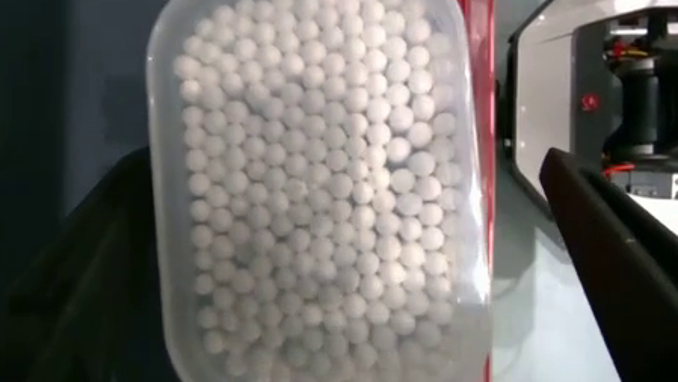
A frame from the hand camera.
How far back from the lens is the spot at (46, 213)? 195mm
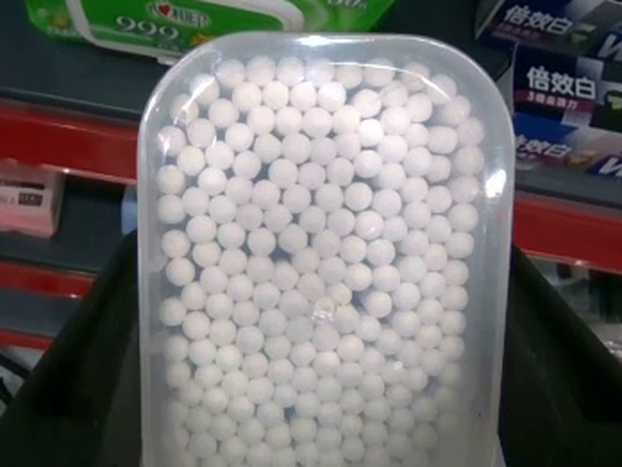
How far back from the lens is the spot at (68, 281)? 711mm
